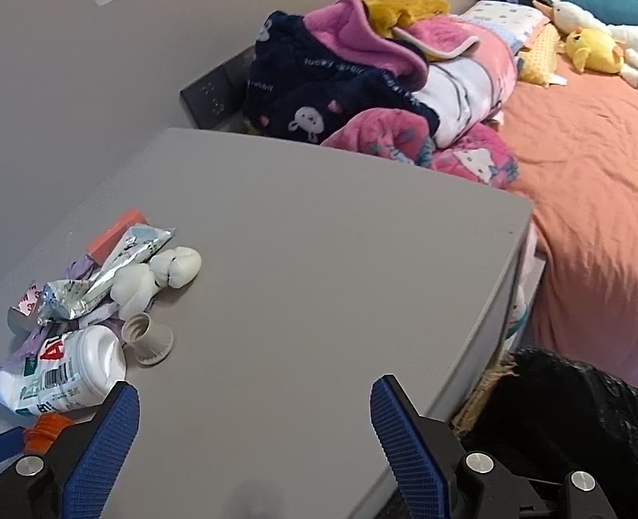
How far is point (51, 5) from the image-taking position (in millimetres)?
329

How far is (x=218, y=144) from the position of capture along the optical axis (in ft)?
1.436

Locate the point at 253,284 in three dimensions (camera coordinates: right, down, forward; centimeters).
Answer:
(-4.6, 1.7, 27.1)

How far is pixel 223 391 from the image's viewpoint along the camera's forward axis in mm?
218

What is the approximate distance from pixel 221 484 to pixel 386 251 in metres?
0.175

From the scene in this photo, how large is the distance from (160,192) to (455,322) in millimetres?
333

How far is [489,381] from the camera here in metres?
0.272

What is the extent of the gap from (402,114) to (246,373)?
34.1cm

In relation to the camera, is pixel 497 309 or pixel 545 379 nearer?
pixel 497 309

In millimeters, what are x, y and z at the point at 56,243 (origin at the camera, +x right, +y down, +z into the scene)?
(-321, -25, 407)

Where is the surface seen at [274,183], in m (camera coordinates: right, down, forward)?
(-0.038, -0.068, 0.348)

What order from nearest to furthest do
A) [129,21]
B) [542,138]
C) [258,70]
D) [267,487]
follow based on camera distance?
1. [267,487]
2. [129,21]
3. [258,70]
4. [542,138]

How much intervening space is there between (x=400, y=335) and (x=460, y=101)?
1.724 ft

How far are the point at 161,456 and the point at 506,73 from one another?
2.959ft

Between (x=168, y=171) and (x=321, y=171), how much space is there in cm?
19.9

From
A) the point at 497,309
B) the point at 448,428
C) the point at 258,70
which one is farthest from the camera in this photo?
the point at 258,70

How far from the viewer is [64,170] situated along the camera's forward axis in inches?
16.93

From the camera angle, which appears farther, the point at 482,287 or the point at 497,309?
the point at 497,309

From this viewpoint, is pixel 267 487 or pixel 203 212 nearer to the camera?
pixel 267 487

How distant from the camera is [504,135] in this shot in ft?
2.471

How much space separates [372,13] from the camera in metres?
0.549

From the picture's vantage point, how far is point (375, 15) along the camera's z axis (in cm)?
55.0

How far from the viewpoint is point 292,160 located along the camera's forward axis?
1.207 feet
